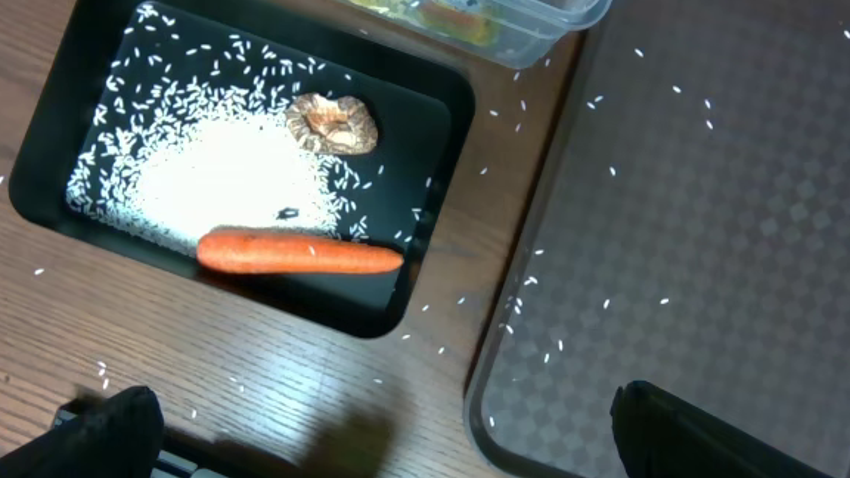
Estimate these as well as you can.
* **claw alignment to the black tray at 416,93:** 2.0 centimeters to the right; 1.4 centimeters up
* **the carrot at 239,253 left/right of gripper:** left
* **remaining stroke from the fingertips to the black tray at 416,93:** 29.1 centimeters
